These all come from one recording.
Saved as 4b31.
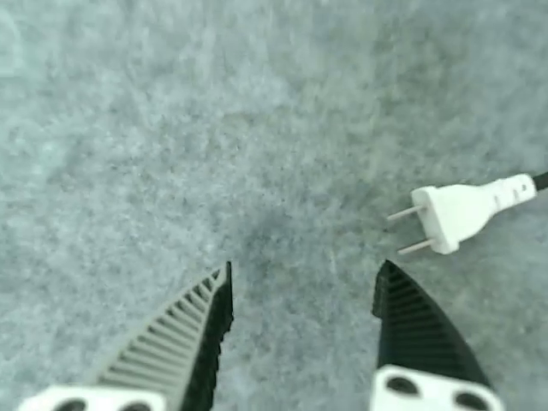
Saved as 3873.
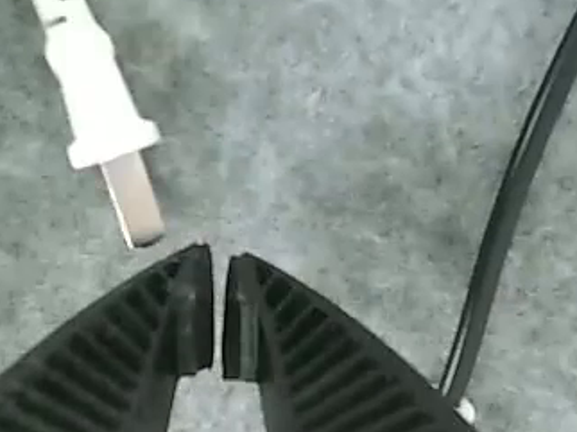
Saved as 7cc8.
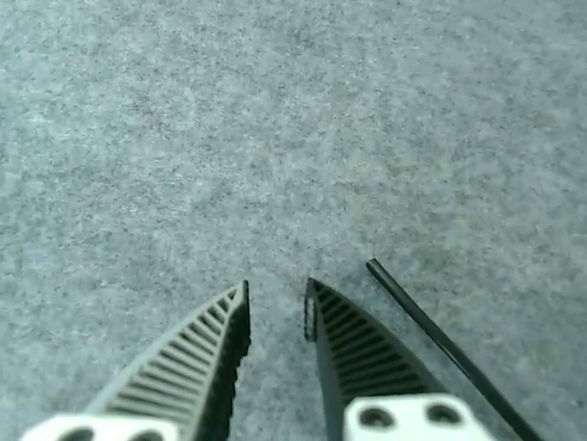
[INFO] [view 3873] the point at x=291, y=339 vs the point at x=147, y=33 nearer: point at x=291, y=339
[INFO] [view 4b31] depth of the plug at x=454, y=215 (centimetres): 13.2
